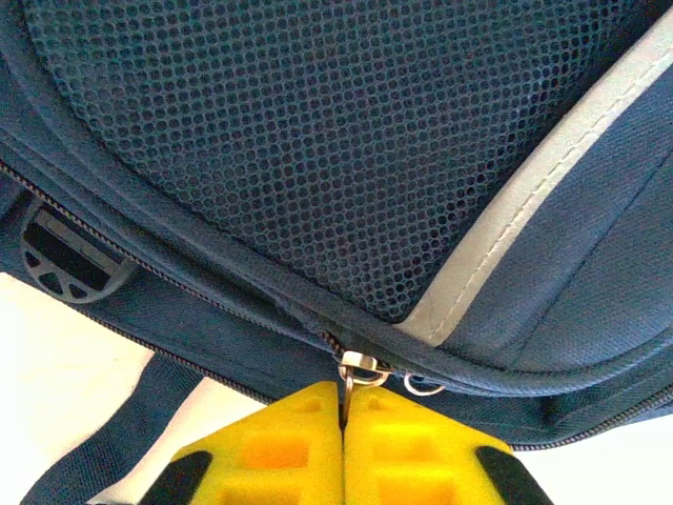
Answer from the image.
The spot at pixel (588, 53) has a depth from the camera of eight centimetres.
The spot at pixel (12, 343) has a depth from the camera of sixteen centimetres.
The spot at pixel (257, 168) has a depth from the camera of seven centimetres.
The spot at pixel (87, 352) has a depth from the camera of sixteen centimetres.
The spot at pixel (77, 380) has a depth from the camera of sixteen centimetres.
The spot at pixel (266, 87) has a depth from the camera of seven centimetres.
